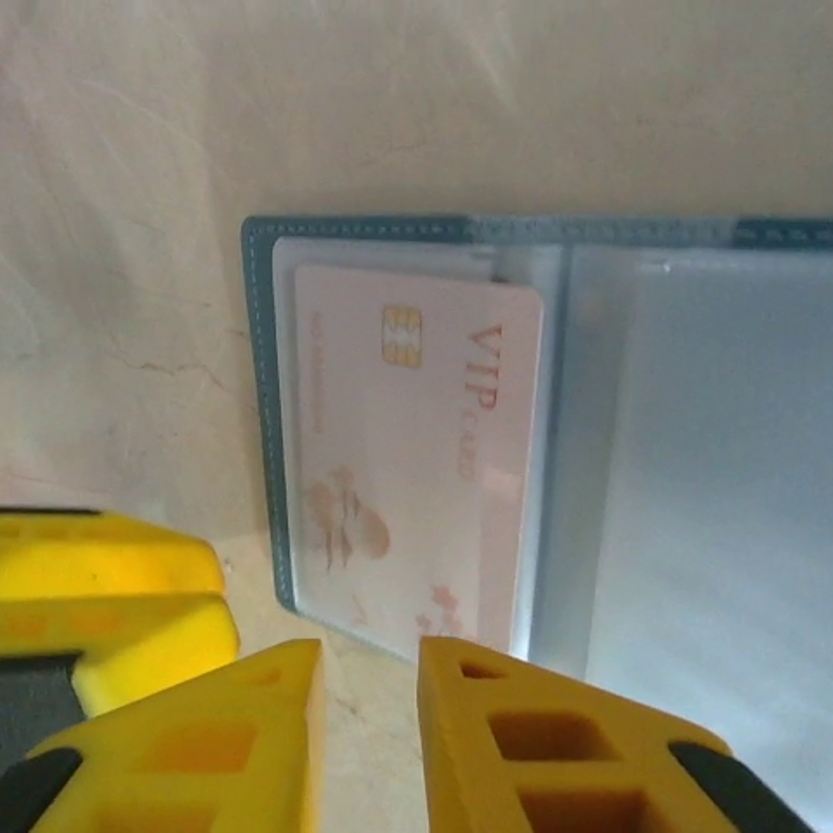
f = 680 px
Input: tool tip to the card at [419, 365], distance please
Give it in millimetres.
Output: About 70 millimeters
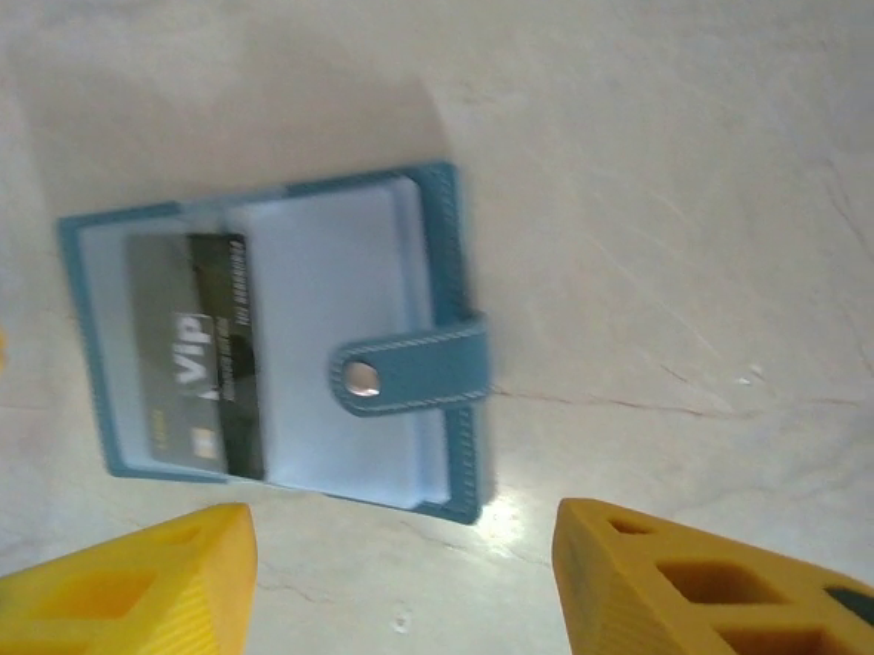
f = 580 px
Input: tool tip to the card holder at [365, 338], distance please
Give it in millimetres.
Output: About 84 millimeters
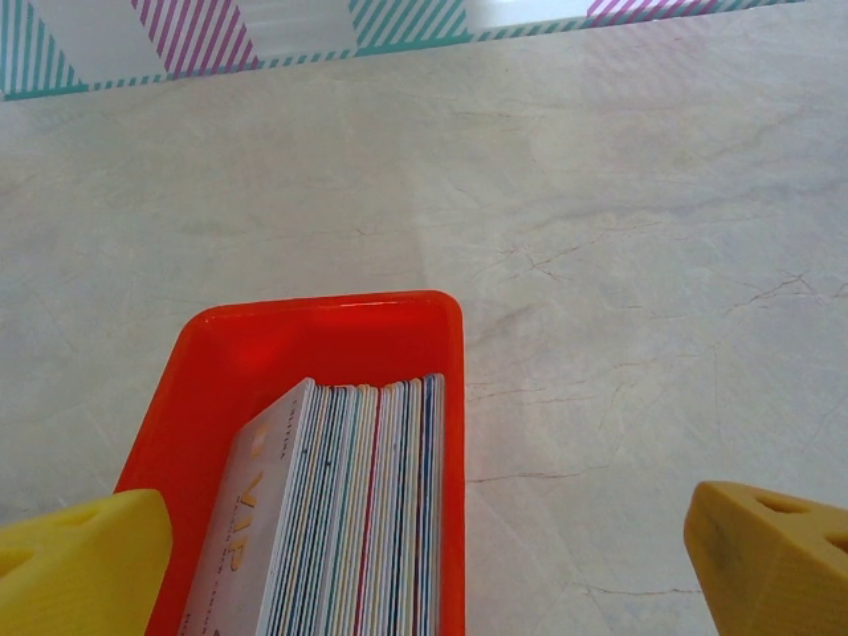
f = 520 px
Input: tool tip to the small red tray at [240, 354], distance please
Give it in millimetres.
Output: About 114 millimeters
